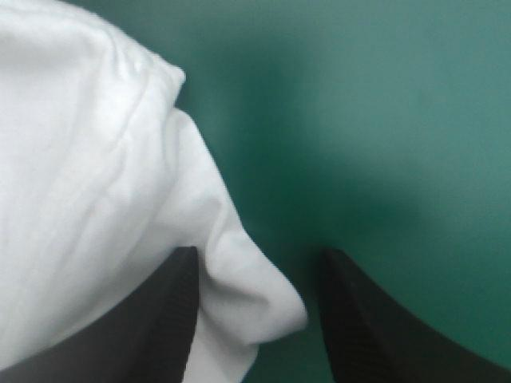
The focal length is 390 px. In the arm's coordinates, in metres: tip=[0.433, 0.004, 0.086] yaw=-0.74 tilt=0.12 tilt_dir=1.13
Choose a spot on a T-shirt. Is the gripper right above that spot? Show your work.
T-shirt: at (255, 295)
Spot straight below the gripper: (258, 276)
Error right in the image ≈ -0.001 m
Error up in the image ≈ -0.006 m
Image right, in the arm's axes = (cos(yaw), sin(yaw)) = (cos(-0.74), sin(-0.74)) = (0.738, -0.674)
Image up, in the arm's axes = (-sin(yaw), cos(yaw)) = (0.674, 0.738)
Move = error right * image right + error up * image up = -0.001 * (0.738, -0.674) + (-0.006) * (0.674, 0.738) = (-0.005, -0.004) m
Target = tip + move = (0.433, 0.004) + (-0.005, -0.004) = (0.428, 0.000) m
Distance to move = sqrt((-0.005)^2 + (-0.004)^2) = 0.006 m
Lined up (within 0.02 m)? 0.006 < 0.02, so yes
